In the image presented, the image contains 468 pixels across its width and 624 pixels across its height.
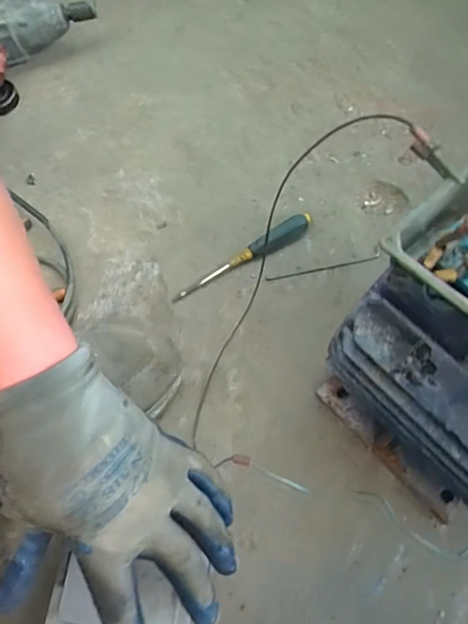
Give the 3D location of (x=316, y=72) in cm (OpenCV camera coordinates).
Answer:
(11.8, -34.0, 71.1)

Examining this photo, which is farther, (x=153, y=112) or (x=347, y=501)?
(x=153, y=112)

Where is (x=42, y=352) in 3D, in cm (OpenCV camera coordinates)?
(-11.0, 2.3, 29.0)

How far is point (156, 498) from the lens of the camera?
1.013 feet

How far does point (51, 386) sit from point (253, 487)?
27.3cm

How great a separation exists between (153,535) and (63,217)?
1.535ft

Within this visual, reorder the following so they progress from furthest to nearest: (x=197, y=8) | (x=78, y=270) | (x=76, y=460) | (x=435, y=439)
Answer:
(x=197, y=8) > (x=78, y=270) > (x=435, y=439) > (x=76, y=460)

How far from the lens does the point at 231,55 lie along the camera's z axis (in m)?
0.759

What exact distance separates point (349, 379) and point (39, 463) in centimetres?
25.2

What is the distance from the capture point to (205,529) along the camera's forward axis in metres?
0.319

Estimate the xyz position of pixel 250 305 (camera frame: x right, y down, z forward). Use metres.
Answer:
(0.019, -0.008, 0.575)

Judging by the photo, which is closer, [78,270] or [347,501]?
[347,501]

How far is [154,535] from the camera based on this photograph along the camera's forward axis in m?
0.297

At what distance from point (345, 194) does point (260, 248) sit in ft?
0.444

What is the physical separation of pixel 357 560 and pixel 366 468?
0.084 meters

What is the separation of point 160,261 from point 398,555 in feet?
1.320

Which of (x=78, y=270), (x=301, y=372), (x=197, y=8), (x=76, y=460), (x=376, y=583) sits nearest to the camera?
(x=76, y=460)

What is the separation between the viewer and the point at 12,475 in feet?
0.951

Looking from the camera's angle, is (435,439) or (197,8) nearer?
(435,439)

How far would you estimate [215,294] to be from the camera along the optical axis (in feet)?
1.913

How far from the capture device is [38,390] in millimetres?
285

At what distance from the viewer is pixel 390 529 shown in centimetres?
47.1

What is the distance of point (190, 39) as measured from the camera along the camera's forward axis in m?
0.739
